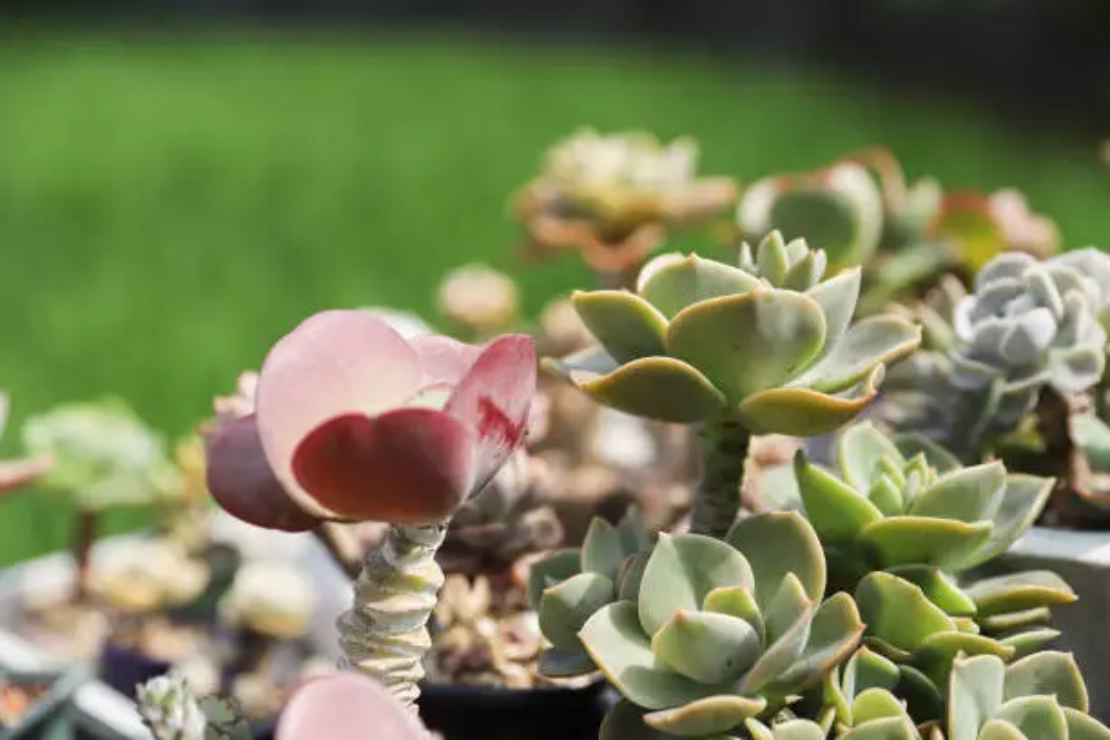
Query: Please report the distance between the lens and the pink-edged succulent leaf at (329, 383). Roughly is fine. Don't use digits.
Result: forty-seven centimetres
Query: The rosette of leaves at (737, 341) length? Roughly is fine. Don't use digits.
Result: eight centimetres
